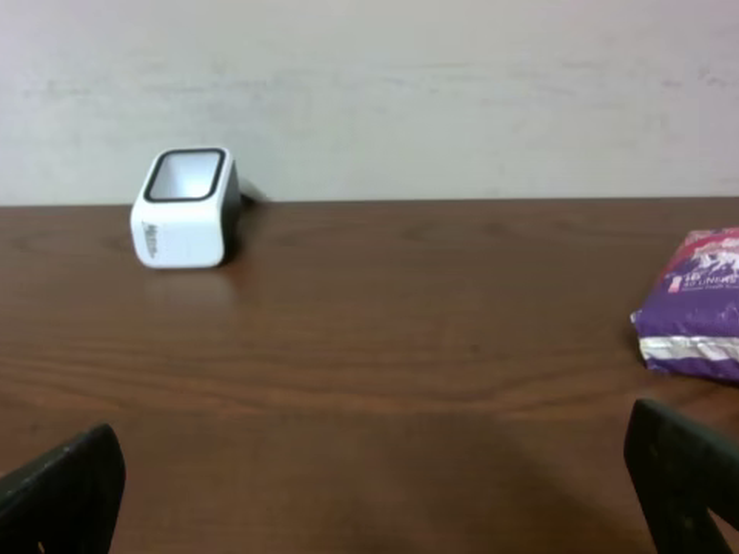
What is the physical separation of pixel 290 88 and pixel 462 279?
28.7 centimetres

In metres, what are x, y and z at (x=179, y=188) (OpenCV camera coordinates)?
(-0.186, -0.087, 0.485)

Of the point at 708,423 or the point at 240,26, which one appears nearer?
the point at 708,423

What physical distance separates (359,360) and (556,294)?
186 millimetres

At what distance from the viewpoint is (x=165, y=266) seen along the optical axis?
486 millimetres

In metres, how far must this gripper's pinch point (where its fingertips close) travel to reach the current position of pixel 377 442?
0.22

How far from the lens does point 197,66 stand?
54.3cm

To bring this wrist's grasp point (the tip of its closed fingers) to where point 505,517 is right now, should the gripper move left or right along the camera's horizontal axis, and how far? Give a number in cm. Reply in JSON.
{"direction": "right", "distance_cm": 7.3}

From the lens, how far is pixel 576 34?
1.661 feet

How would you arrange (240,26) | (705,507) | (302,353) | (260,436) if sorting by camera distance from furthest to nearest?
(240,26) → (302,353) → (260,436) → (705,507)

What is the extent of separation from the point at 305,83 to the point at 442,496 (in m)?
0.44

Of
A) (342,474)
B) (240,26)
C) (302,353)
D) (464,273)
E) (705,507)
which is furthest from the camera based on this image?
(240,26)

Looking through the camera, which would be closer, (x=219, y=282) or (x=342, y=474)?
(x=342, y=474)

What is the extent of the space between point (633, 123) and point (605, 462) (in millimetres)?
409

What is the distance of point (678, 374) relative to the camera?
0.34 metres

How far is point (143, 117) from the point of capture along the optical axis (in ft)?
1.89

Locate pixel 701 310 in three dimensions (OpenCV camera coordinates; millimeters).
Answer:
(204, 20, 308)

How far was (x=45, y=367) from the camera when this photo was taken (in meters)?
0.37

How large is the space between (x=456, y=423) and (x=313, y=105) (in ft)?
1.29

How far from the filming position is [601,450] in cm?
29.5

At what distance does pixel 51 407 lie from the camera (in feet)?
1.11

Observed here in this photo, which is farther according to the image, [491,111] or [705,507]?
[491,111]

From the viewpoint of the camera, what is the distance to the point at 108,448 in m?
0.09

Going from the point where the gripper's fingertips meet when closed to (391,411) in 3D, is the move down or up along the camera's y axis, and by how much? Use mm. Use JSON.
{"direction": "down", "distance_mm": 53}

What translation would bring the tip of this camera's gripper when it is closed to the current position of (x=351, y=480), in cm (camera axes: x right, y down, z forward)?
(-0.8, 8.1, 18.8)

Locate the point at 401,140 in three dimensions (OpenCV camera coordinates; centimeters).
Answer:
(3.6, -15.6, 57.3)

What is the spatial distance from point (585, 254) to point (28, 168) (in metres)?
0.67
